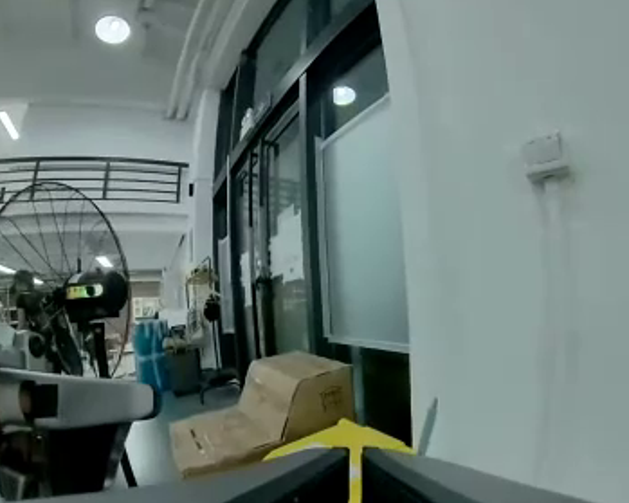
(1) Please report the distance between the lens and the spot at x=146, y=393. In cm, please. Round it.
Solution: 15 cm, roughly.
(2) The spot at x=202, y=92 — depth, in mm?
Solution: 4202 mm, roughly.
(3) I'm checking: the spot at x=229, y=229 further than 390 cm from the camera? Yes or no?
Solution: no
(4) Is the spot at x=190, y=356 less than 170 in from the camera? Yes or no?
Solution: yes
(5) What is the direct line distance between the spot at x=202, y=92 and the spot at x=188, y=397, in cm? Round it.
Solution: It comes to 437 cm.
